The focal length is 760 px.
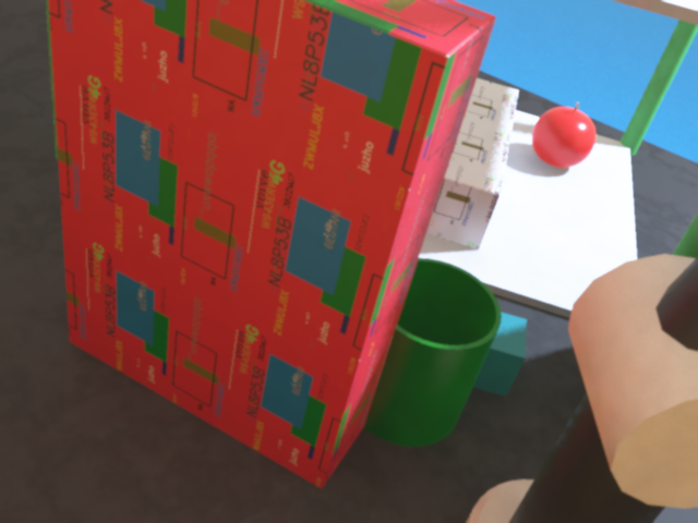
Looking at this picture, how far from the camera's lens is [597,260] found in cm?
64.0

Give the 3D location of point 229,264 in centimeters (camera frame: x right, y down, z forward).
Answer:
(-5.8, 0.1, 36.9)

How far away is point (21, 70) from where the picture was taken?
71.4cm

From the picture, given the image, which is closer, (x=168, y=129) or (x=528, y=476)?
(x=168, y=129)

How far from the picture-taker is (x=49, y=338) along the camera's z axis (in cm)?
47.5

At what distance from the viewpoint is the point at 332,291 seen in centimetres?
34.6

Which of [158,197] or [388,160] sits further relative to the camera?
[158,197]

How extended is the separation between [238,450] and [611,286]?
9.29 inches

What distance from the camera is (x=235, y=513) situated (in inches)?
16.02

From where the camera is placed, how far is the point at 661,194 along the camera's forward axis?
76.6 centimetres

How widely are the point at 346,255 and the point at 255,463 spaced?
0.542 ft

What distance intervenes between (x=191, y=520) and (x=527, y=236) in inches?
14.85

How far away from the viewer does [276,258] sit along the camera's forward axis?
1.154 feet

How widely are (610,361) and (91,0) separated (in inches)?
10.28

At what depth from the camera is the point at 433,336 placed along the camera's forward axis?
0.500 meters

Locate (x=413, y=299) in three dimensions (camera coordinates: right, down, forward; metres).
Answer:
(0.041, 0.024, 0.484)
